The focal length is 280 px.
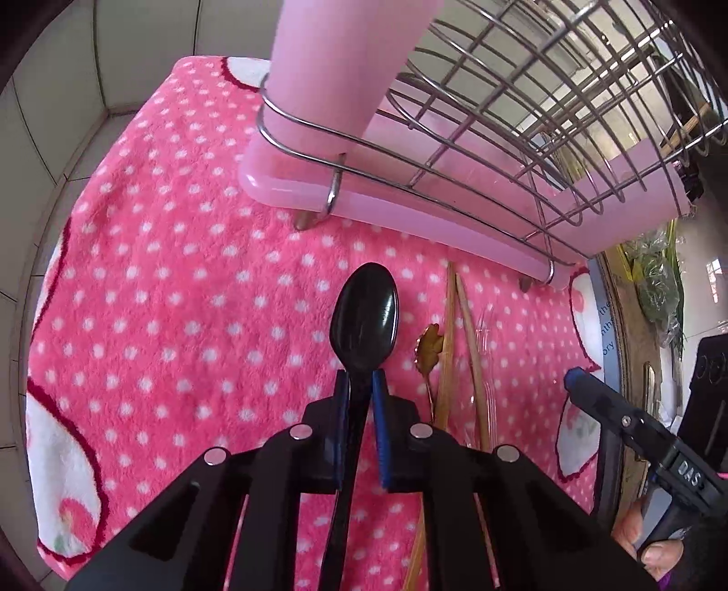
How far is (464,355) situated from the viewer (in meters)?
0.170

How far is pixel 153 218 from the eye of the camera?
119mm

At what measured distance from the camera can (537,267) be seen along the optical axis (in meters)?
0.180

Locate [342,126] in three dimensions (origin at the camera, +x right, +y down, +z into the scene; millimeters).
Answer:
(-9, -81, 106)

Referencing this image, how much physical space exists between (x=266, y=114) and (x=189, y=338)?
11.4 centimetres

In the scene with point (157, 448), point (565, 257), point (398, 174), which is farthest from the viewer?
point (565, 257)

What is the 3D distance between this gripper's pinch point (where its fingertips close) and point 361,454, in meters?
0.041

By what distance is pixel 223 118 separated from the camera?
0.147 m

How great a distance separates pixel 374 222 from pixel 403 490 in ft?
0.391

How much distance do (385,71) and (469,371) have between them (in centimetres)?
17.0

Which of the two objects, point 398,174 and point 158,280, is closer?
point 158,280

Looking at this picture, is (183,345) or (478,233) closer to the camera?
(183,345)

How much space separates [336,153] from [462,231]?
0.082m

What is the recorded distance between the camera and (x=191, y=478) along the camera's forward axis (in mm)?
55

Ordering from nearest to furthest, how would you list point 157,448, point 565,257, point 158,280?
point 157,448 → point 158,280 → point 565,257

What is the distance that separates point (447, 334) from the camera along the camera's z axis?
0.166 meters

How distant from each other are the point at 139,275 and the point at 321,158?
0.109m

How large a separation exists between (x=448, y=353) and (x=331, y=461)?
0.111 metres

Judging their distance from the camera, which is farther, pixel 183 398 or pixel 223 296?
pixel 223 296

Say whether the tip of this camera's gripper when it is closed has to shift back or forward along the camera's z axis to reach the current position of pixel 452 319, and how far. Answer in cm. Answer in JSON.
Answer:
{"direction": "forward", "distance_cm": 4.0}

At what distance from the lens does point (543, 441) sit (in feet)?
0.597

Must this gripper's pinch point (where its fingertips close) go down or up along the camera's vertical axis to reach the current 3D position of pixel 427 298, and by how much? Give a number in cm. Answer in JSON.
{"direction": "up", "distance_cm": 4.1}

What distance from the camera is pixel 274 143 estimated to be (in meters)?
0.113

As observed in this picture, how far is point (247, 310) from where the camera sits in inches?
5.10

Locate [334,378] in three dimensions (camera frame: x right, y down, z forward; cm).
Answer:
(-1.4, 3.5, 13.7)

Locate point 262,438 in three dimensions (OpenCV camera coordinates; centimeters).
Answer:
(-4.6, 6.1, 11.6)

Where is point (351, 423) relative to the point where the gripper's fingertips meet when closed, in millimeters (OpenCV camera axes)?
(-5, 16, -13)
